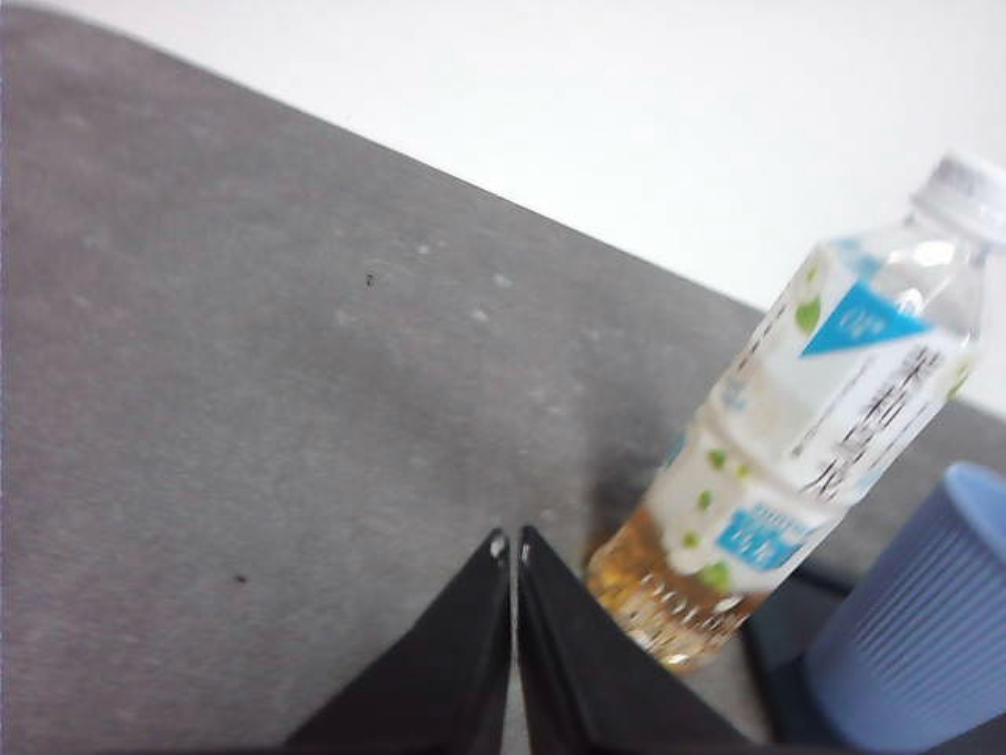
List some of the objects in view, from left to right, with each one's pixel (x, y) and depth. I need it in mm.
white plastic bottle: [874, 332]; 215 mm
blue cup: [914, 659]; 279 mm

